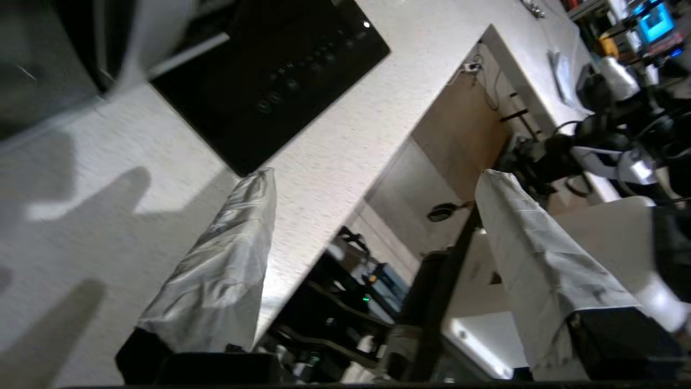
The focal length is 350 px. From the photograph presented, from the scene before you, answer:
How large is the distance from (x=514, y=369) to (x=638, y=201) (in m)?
0.267

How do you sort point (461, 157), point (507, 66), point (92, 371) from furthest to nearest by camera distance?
point (461, 157)
point (507, 66)
point (92, 371)

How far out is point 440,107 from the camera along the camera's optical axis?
1.970 m

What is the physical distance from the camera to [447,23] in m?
0.607

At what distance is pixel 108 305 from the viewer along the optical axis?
24.2cm

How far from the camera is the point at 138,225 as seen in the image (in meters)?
0.265

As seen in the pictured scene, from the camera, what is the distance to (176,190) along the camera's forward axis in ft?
0.938

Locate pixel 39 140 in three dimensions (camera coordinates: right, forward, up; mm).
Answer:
(-211, 241, 40)

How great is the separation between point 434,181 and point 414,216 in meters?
0.260

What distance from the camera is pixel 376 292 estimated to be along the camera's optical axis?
1066mm

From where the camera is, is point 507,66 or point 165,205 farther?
point 507,66

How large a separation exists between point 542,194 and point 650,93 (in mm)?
256

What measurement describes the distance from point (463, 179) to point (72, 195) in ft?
6.270

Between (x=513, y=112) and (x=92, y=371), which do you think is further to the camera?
(x=513, y=112)

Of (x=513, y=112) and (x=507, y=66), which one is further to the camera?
(x=513, y=112)

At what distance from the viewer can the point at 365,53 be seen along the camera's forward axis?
453 millimetres

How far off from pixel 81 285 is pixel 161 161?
0.104m

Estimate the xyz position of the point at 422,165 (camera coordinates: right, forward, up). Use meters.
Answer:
(0.382, 1.775, 0.165)

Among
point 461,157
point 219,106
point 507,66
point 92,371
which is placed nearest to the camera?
point 92,371

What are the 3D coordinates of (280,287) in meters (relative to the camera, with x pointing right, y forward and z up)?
(-0.059, 0.314, -0.079)

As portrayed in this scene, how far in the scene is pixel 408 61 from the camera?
1.682 ft

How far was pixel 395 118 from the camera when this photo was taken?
1.530ft

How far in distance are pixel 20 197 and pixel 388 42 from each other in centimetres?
43.9
